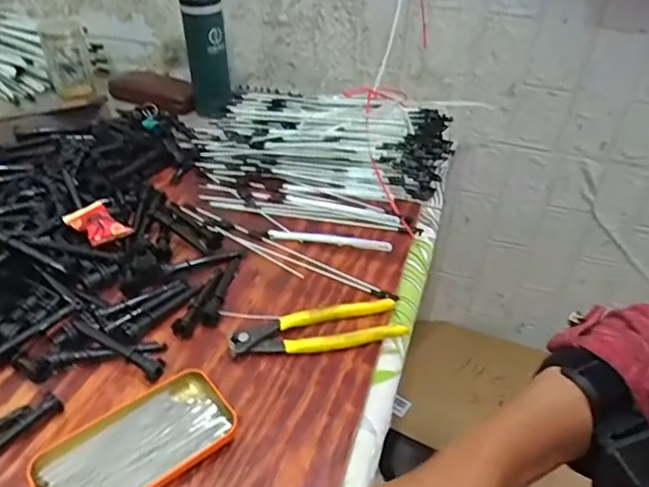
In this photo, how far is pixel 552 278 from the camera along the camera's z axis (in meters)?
1.13

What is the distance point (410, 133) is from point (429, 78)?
26.5 cm

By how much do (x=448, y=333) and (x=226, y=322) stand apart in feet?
2.58

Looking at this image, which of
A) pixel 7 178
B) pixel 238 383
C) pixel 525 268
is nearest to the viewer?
pixel 238 383

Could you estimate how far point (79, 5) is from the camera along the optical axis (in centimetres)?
103.7

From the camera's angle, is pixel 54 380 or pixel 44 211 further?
pixel 44 211

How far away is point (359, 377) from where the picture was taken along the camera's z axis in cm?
49.7

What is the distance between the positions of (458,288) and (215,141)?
668mm

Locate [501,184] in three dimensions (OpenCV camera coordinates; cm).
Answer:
(33.3, -11.1, 102.4)

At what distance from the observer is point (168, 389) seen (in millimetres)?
463

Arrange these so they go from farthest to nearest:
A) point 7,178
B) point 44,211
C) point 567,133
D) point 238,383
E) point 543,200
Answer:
point 543,200 → point 567,133 → point 7,178 → point 44,211 → point 238,383

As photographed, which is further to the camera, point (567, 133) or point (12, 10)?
point (12, 10)

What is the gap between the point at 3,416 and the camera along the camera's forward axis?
449 millimetres

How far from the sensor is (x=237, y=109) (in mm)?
786

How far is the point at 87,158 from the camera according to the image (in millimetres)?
716

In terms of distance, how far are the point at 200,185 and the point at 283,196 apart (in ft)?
0.37

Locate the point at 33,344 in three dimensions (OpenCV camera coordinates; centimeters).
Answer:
(-27.1, 9.4, 50.7)

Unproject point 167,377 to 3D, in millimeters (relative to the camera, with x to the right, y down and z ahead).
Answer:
(-138, 118, 480)

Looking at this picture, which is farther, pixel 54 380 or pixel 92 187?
pixel 92 187

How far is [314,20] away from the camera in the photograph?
923 mm

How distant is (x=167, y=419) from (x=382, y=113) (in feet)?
1.66

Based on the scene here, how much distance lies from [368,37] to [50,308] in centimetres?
66.8

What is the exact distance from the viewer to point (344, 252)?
0.62 metres
